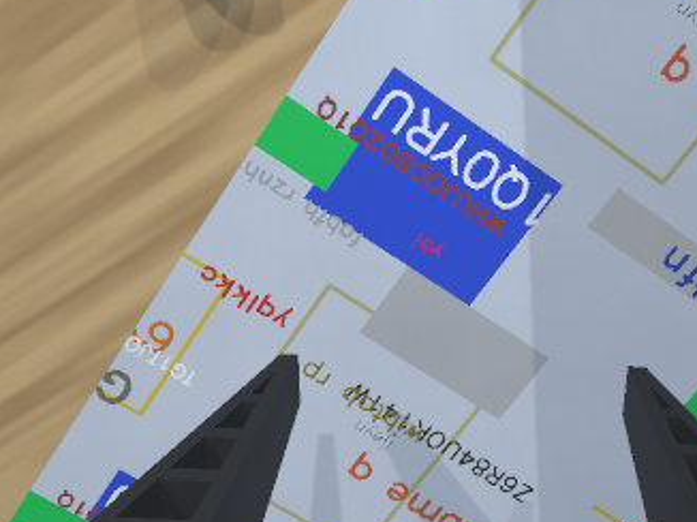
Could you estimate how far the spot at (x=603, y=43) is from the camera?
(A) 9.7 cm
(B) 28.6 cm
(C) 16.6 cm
(C) 16.6 cm
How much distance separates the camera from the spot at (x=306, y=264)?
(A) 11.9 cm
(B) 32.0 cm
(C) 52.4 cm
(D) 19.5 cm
(D) 19.5 cm
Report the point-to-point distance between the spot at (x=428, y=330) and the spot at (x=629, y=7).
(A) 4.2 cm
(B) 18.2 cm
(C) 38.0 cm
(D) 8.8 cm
(D) 8.8 cm
